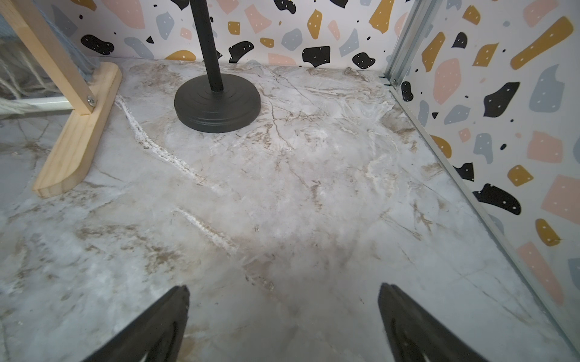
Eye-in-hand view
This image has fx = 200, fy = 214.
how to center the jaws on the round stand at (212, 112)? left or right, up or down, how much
8.9 cm left / 4.7 cm up
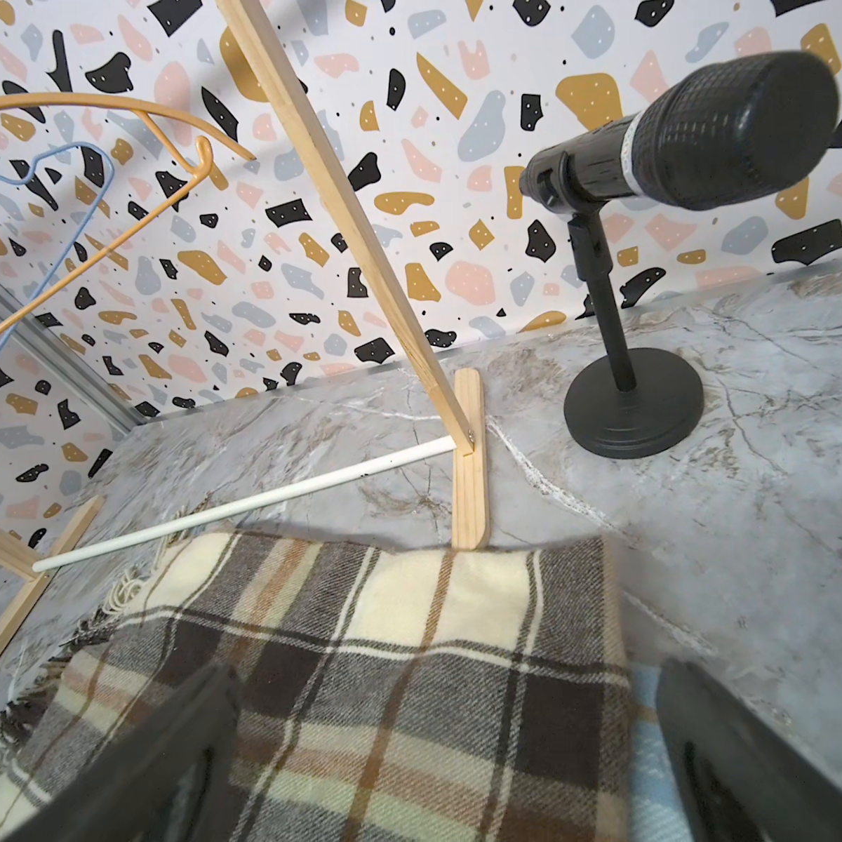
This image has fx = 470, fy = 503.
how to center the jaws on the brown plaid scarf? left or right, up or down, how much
1.1 cm left / 16.4 cm down
